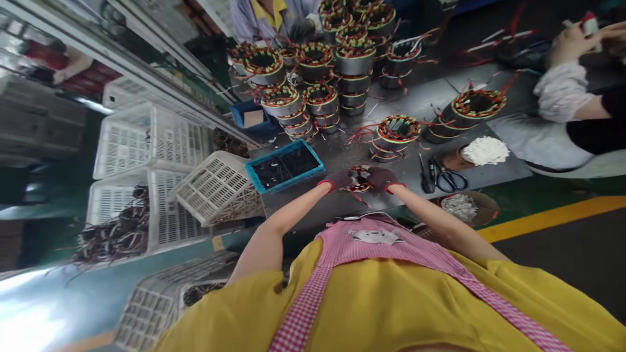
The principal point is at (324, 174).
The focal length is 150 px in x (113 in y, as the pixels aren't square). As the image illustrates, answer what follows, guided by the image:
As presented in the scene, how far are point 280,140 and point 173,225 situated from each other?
927 millimetres

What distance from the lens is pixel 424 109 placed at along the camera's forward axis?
656 millimetres

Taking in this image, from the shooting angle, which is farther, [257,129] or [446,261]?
[257,129]

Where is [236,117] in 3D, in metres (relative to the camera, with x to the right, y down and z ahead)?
(-0.388, -0.332, 0.673)

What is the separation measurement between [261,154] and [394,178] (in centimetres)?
61.1

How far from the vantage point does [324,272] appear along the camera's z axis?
0.21 meters

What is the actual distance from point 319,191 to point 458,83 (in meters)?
0.83

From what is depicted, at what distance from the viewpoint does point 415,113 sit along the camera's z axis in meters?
0.67

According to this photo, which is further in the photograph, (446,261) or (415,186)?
(415,186)

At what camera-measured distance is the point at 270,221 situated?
0.34 m

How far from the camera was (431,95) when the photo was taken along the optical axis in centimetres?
65.8

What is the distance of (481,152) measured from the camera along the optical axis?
438 millimetres

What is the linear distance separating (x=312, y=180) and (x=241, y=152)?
0.84 meters

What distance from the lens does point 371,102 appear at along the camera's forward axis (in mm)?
703

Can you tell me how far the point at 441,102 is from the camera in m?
0.64

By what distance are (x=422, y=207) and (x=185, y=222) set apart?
4.243 feet

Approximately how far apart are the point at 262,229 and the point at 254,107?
0.71 meters

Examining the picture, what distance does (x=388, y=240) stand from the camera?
0.32 metres

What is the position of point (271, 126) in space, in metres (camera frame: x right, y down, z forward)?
(-0.229, -0.275, 0.661)

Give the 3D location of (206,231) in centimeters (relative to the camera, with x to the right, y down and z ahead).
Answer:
(-81.0, 51.7, 104.8)
